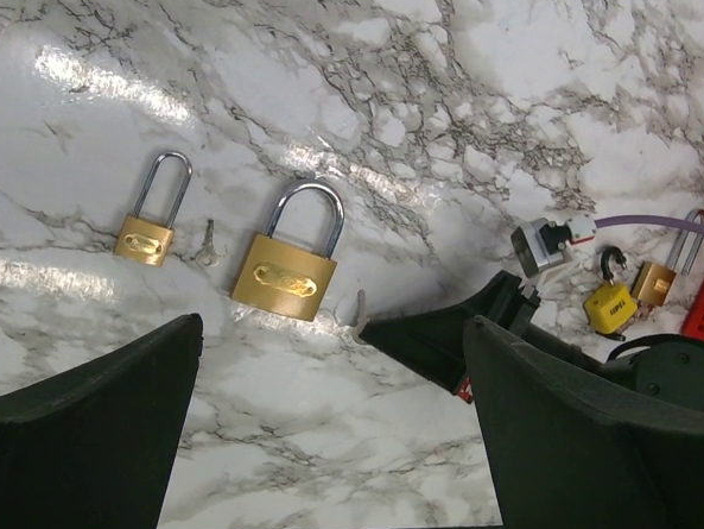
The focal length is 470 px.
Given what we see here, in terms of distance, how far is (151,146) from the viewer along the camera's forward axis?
28.8 cm

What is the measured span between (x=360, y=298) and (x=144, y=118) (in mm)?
205

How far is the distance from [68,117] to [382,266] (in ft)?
0.788

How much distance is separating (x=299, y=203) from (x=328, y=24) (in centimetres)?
12.3

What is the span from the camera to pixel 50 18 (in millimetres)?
250

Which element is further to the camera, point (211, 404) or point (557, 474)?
point (211, 404)

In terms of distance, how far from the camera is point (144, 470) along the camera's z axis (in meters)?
0.108

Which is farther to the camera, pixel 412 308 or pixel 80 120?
pixel 412 308

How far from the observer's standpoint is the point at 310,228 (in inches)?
13.72

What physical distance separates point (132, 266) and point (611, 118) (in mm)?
450

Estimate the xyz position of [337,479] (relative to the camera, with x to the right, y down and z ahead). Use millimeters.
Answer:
(-13, 198, 427)

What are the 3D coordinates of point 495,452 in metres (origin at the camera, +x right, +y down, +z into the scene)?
(0.036, 0.047, 0.117)

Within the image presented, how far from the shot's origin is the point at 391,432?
0.439 metres

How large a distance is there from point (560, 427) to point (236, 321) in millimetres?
290

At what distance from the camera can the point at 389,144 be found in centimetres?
35.7

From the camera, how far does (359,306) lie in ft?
1.263

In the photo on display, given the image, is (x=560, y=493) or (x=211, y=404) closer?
(x=560, y=493)

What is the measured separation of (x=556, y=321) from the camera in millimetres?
498

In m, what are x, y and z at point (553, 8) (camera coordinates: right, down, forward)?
(0.170, -0.216, 0.389)

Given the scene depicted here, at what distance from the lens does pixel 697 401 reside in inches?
9.91

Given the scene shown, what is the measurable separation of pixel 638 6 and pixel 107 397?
0.532 metres

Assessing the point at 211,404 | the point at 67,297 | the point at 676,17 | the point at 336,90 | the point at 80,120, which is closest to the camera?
the point at 80,120

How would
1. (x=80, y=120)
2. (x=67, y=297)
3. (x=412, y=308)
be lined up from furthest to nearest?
(x=412, y=308), (x=67, y=297), (x=80, y=120)
